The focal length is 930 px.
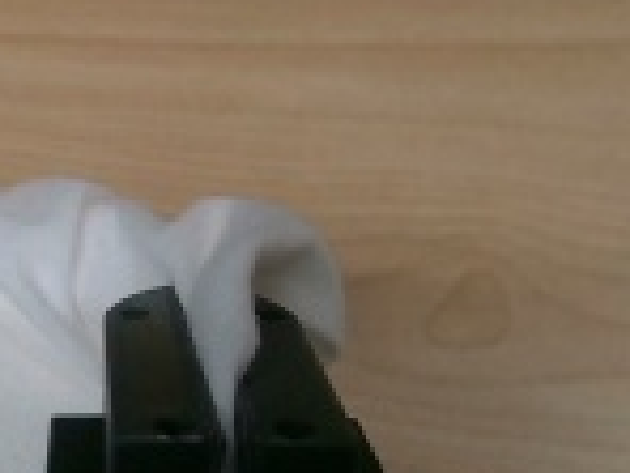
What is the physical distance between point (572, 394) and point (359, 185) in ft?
0.162

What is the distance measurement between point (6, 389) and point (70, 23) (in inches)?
3.50

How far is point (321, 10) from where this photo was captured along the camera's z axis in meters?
0.192

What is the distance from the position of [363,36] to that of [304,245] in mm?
78

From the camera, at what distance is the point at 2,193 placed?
0.167 m

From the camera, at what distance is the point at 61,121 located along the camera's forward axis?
18.2 cm

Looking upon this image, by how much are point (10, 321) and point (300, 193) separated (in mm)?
55

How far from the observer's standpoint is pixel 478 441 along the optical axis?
0.461ft

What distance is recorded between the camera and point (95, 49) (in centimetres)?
19.2

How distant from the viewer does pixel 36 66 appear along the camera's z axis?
0.191 meters

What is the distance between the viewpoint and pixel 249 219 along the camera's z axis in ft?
0.384

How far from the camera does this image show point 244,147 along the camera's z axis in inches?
6.87

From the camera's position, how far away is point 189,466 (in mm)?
77

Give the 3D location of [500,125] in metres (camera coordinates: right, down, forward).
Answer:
(0.030, -0.019, 0.173)

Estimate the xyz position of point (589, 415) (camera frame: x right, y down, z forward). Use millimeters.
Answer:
(38, 26, 142)

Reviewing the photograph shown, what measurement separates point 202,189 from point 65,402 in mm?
50

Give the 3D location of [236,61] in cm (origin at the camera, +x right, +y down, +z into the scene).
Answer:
(-1.6, -3.4, 18.6)

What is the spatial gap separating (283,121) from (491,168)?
38 mm
